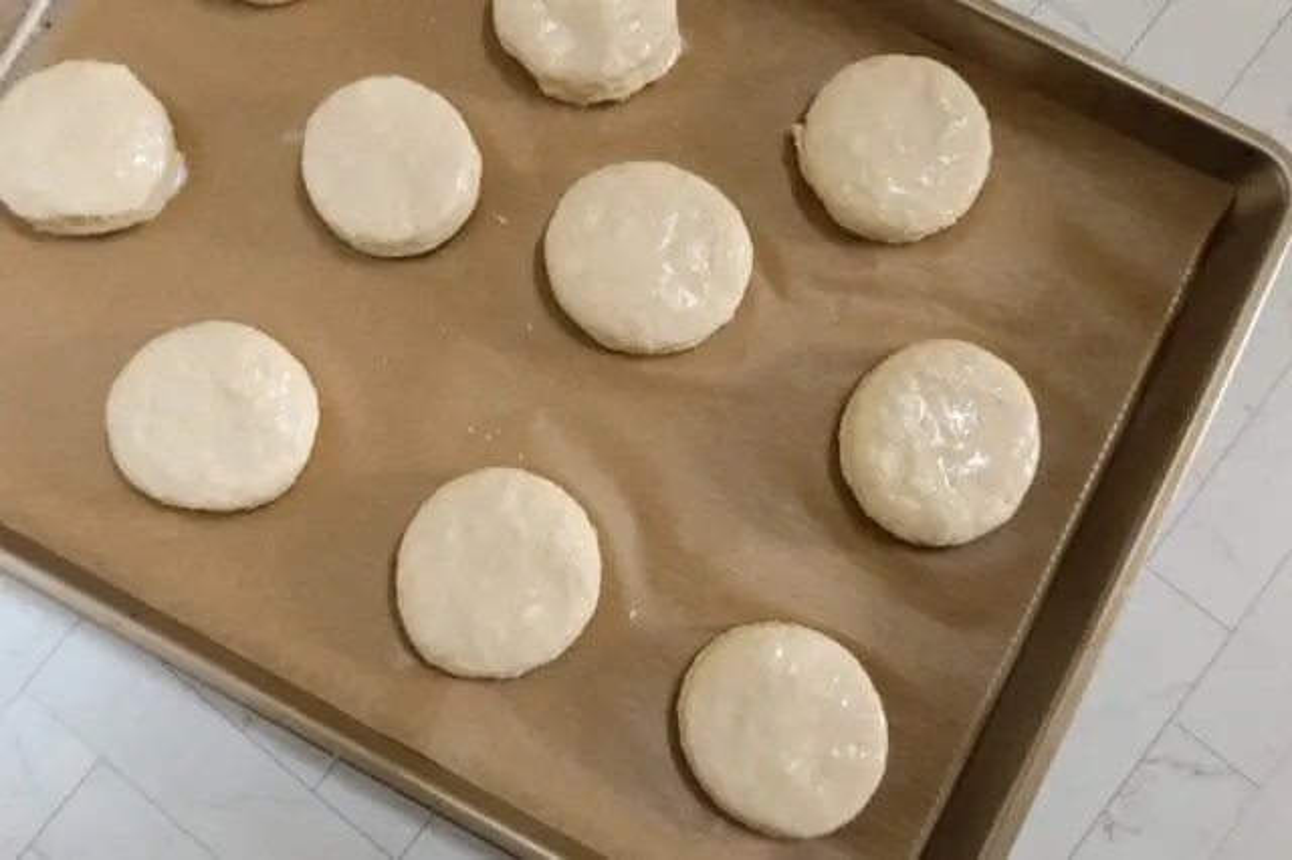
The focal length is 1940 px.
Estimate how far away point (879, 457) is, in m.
0.640
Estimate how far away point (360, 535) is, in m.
0.640
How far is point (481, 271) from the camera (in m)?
0.663
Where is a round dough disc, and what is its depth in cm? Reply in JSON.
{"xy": [649, 257], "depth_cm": 65.5}
